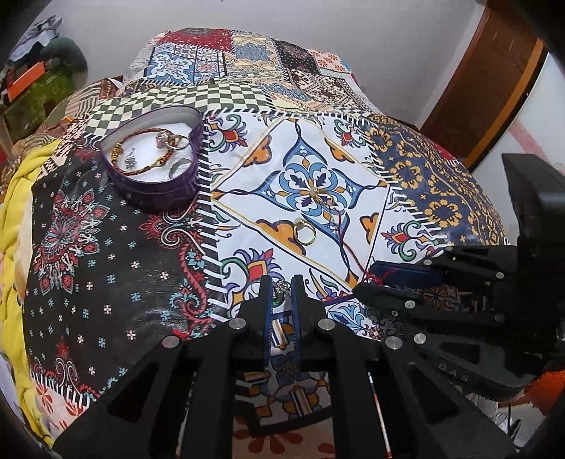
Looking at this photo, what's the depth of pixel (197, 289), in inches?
Roughly 4.9 in.

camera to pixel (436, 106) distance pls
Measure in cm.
144.2 cm.

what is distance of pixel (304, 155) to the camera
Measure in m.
Somewhere near 0.211 m.

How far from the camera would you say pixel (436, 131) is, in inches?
59.9 in or so.

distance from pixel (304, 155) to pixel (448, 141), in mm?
I get 2016 mm.

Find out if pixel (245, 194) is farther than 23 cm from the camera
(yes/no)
No.

